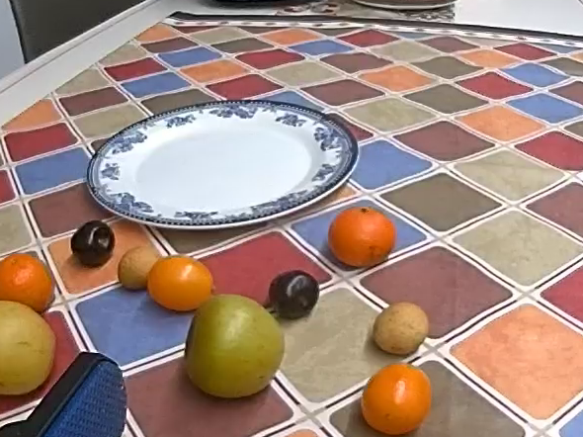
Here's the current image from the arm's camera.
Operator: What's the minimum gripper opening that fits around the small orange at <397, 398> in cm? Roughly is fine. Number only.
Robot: 3
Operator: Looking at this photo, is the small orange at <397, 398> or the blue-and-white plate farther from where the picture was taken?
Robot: blue-and-white plate
